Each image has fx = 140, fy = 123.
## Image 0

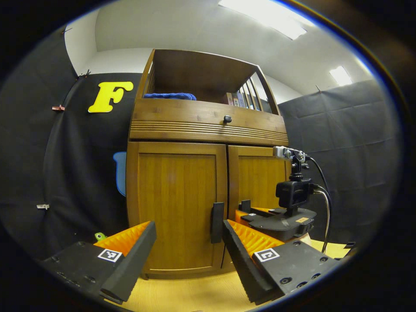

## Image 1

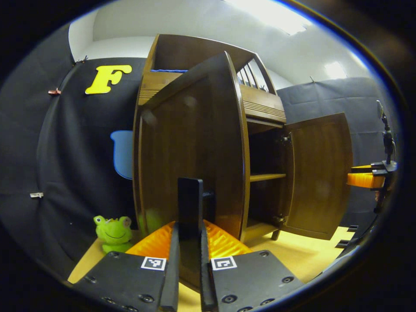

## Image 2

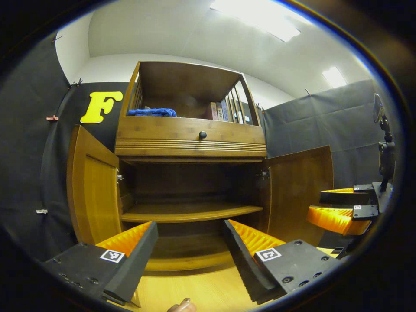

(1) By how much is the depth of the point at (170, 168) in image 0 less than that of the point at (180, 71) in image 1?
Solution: 2.7 inches
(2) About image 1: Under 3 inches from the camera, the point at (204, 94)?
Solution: No
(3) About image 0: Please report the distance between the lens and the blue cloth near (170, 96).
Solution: Roughly 17.2 inches
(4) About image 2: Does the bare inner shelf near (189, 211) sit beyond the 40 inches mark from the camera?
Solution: No
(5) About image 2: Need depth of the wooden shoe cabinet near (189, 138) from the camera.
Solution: Roughly 17.7 inches
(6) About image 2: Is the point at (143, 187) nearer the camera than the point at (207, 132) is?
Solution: No
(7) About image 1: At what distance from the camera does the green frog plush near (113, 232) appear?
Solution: Roughly 12.8 inches
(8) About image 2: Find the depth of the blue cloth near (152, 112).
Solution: Roughly 18.6 inches
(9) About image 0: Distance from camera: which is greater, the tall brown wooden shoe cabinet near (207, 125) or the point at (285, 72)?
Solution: The point at (285, 72)
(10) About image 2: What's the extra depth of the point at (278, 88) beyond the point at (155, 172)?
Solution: Roughly 72.6 inches
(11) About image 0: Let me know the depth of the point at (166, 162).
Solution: Roughly 13.7 inches
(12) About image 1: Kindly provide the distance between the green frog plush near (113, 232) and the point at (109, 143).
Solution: Roughly 21.1 inches
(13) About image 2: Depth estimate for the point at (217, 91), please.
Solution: Roughly 33.4 inches
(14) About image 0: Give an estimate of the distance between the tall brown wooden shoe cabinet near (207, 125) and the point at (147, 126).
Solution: Roughly 6.8 inches
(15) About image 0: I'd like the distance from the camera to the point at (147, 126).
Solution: Roughly 13.8 inches
